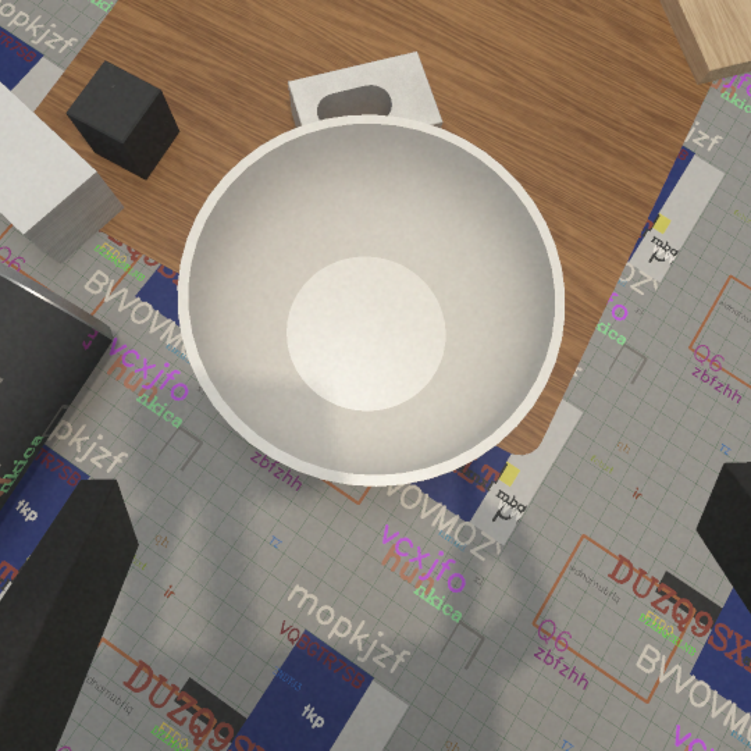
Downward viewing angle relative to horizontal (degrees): 79
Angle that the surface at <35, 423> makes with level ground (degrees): 76
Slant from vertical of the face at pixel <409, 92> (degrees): 90
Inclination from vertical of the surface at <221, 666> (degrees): 90
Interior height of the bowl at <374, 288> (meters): 0.069
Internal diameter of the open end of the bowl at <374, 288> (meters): 0.153
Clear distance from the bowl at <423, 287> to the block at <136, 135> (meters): 0.071
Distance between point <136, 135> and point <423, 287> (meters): 0.166
